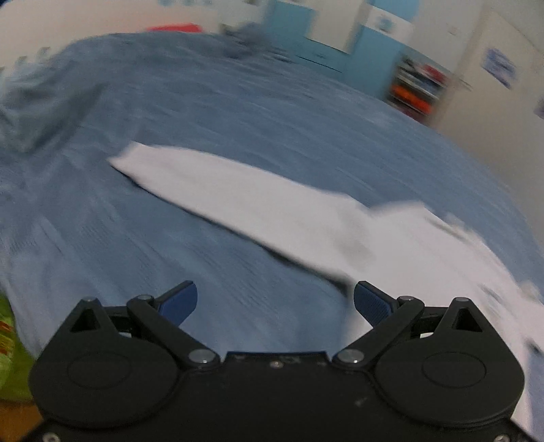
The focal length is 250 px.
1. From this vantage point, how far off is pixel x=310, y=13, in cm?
It's 146.3 centimetres away.
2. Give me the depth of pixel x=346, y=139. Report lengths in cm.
Roughly 72.2 centimetres from the viewpoint.
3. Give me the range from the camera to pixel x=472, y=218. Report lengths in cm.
The camera is 59.4 centimetres from pixel x=472, y=218.
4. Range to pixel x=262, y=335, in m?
That's 0.249 metres.
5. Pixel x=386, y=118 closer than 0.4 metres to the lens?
No.
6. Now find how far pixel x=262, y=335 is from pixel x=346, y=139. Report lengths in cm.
Just about 64.2 centimetres.
